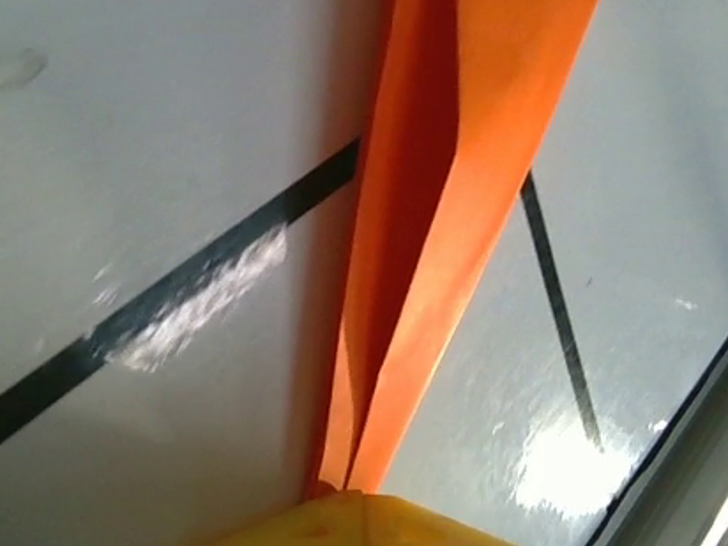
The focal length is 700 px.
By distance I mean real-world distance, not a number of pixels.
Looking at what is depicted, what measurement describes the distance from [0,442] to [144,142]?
3.1cm

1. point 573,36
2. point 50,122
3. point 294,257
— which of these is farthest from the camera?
point 573,36

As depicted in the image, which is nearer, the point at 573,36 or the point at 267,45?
the point at 267,45

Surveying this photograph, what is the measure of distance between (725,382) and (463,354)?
111 millimetres

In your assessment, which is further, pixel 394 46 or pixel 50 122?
pixel 394 46

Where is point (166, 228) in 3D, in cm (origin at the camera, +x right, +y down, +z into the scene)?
(-2.0, -0.5, 7.2)

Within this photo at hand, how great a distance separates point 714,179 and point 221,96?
0.415 ft

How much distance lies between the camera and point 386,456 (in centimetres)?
9.6

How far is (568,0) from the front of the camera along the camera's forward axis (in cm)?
10.2

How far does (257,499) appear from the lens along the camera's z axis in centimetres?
8.5

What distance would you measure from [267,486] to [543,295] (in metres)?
0.058

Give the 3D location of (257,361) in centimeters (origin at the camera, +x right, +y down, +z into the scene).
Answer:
(-1.3, 1.0, 8.2)

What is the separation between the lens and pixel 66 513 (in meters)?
0.069

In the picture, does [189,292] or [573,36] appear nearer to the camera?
[189,292]

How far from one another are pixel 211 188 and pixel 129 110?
12mm

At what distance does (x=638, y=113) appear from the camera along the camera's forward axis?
131mm

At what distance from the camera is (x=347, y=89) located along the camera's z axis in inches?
3.33

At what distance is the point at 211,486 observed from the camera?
0.262 ft

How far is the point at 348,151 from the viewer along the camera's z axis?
0.086 meters

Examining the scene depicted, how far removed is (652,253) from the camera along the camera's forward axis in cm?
14.4

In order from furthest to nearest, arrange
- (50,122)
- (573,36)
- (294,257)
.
(573,36) → (294,257) → (50,122)

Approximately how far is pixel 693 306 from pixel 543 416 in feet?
0.193

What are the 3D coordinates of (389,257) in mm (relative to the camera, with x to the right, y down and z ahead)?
(3, -2, 90)
